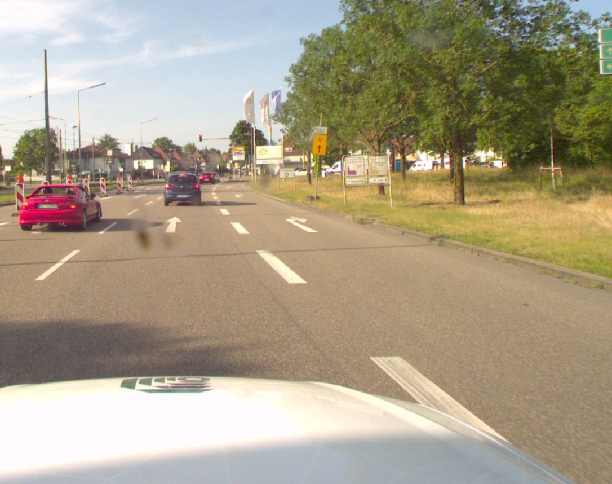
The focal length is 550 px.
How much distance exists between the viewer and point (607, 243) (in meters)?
11.7

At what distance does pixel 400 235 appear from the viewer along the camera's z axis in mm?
13911

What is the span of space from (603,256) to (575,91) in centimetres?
983

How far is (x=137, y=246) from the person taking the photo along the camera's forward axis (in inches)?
425

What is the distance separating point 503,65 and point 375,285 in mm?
14989

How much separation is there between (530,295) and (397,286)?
1.48 meters

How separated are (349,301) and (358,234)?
278 inches

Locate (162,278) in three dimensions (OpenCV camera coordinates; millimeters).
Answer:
(-2109, 545, 7818)

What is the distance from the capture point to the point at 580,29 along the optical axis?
1990cm

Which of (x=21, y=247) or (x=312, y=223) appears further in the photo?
(x=312, y=223)

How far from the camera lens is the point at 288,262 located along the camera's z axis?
31.2 feet

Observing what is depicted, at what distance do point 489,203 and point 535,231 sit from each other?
27.5 ft

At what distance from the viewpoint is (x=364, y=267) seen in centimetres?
927

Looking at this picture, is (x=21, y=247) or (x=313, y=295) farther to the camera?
(x=21, y=247)

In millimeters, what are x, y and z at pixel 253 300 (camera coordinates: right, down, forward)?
(-672, 678, 6649)

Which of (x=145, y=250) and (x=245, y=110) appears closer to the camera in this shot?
(x=145, y=250)

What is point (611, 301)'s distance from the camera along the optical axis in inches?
297

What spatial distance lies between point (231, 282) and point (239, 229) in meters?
6.84

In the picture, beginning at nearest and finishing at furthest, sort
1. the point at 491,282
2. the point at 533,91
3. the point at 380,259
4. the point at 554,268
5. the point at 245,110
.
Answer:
the point at 491,282
the point at 554,268
the point at 380,259
the point at 533,91
the point at 245,110

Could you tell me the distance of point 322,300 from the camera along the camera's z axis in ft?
22.4

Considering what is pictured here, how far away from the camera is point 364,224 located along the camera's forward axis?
1675 cm

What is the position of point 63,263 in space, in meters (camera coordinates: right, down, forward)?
(-4.07, 0.43, 8.64)

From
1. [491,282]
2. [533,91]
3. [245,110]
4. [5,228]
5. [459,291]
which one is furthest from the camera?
[245,110]
